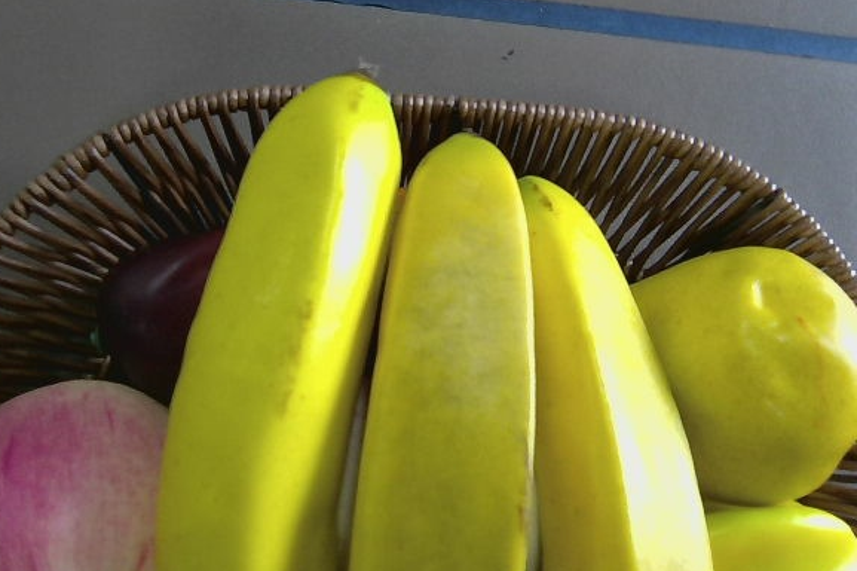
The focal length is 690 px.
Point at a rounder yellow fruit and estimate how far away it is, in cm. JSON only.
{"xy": [753, 330], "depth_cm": 18.1}
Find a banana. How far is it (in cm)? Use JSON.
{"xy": [278, 342], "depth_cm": 14.9}
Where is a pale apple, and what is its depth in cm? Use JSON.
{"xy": [30, 543], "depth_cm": 15.8}
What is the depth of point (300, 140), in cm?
16.4
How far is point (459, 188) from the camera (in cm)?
17.3
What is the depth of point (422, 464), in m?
0.148
